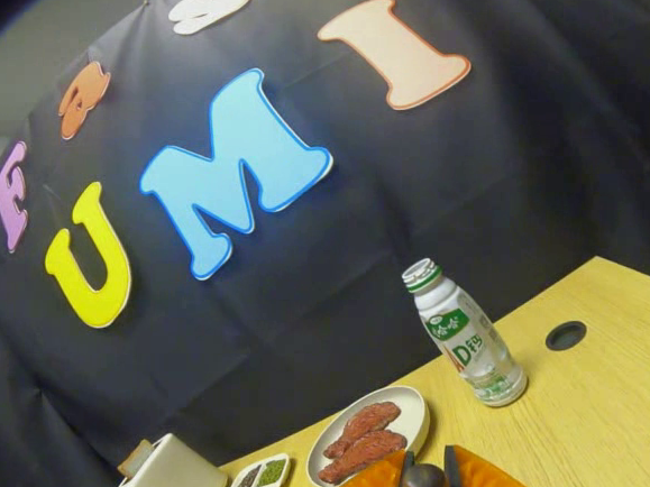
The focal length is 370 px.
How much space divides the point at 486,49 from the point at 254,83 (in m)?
0.425

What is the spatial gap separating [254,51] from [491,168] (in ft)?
1.778

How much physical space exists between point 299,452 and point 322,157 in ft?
1.859

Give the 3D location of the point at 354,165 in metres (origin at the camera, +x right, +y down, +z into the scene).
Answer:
(0.042, -0.149, 0.601)

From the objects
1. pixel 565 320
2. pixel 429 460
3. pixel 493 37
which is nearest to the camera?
pixel 429 460

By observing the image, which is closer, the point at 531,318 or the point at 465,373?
the point at 465,373

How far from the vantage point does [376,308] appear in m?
0.608

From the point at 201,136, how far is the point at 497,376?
0.690 metres

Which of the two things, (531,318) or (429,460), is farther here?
(531,318)

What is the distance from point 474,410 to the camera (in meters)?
0.348

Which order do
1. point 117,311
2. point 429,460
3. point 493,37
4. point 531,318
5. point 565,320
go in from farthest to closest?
1. point 117,311
2. point 493,37
3. point 531,318
4. point 565,320
5. point 429,460

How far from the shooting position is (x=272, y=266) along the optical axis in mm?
651

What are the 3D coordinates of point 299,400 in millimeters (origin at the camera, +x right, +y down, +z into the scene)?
(-66, 343, 662)

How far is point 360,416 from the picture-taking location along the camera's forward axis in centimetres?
47.4

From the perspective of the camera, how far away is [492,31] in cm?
52.3

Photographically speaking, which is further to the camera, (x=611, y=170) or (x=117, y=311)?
(x=117, y=311)

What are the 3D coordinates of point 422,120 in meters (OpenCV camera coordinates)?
(0.145, -0.238, 0.566)

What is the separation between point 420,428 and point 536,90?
0.629 metres

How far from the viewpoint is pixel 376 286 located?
0.605 m

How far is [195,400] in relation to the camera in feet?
2.347

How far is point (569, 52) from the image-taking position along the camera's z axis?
0.471 meters

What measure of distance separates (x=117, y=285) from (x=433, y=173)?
70.8cm

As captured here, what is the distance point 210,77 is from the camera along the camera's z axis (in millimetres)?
677
